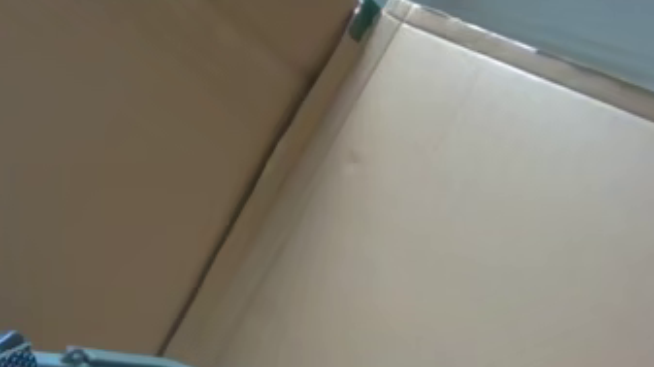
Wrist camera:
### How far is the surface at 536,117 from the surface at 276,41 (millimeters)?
Around 353 millimeters, point to point.

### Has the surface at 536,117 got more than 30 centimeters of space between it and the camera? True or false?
true

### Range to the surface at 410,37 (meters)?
It's roughly 0.922 meters from the lens.

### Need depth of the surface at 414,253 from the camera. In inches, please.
Maybe 32.9 inches.

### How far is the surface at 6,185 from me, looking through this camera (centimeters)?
Looks like 59.4 centimeters.

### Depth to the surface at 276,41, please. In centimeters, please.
80.9 centimeters or so.

